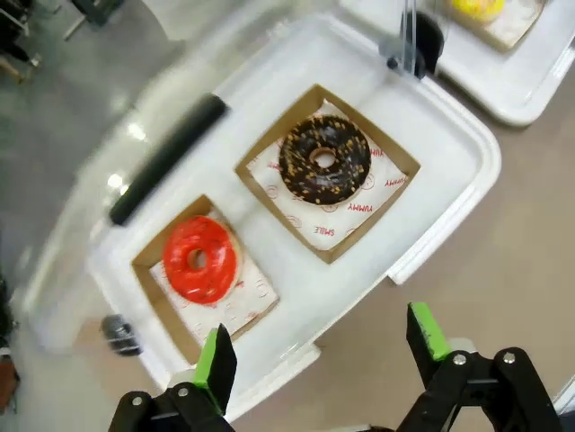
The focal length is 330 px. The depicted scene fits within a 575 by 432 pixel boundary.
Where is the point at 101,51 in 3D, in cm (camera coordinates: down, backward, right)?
(-103.2, -157.5, -113.9)

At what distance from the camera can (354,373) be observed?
307 millimetres

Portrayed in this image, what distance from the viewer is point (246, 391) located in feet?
1.000

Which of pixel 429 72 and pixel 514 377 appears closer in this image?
pixel 514 377

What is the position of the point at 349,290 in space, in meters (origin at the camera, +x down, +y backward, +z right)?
(0.068, -0.312, 0.061)

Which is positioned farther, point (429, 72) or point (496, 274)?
point (429, 72)

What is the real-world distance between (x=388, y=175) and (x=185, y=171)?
23.6 cm

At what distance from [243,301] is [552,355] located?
35.9cm

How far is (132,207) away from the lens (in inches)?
6.62

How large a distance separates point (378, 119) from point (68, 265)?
0.473 meters

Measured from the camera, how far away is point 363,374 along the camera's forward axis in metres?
0.305

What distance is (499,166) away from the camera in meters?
0.275

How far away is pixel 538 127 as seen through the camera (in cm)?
28.8

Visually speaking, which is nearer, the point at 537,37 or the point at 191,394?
the point at 191,394

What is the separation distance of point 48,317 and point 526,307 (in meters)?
0.671

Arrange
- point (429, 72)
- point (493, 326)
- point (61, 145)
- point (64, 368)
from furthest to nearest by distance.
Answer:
point (61, 145) → point (64, 368) → point (429, 72) → point (493, 326)

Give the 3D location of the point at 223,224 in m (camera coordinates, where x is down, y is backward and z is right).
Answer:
(0.004, -0.337, -0.067)

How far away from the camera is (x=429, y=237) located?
28.6 cm

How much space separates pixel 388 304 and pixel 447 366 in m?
0.236

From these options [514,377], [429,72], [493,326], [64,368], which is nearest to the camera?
[514,377]

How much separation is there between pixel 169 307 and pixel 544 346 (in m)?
0.430

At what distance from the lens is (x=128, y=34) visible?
1.523 meters

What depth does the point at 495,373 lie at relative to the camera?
0.260ft
